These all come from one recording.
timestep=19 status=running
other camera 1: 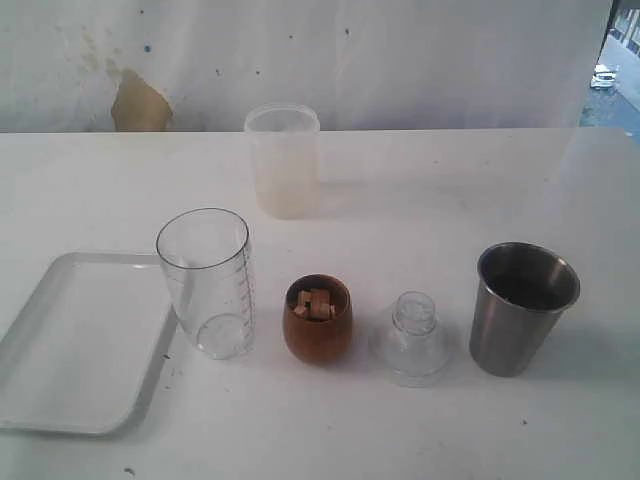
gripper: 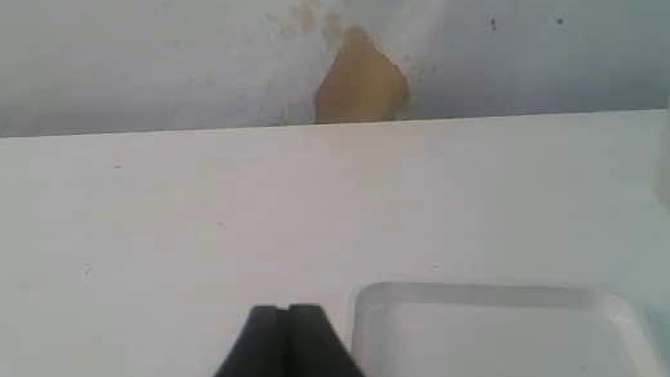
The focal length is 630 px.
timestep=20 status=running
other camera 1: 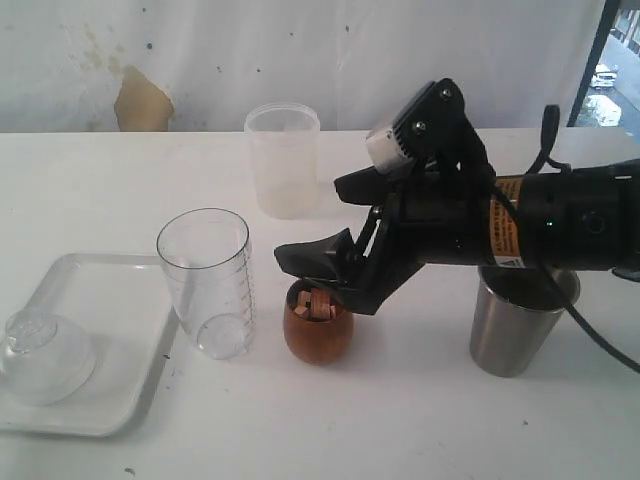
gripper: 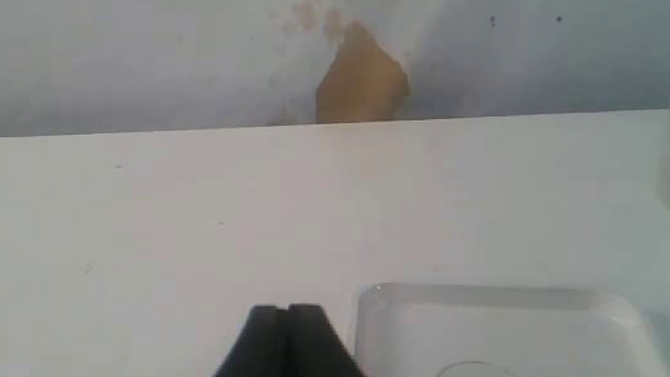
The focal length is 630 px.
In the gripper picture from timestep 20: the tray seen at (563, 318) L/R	right
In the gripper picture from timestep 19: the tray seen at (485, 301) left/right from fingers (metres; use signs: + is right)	0.135
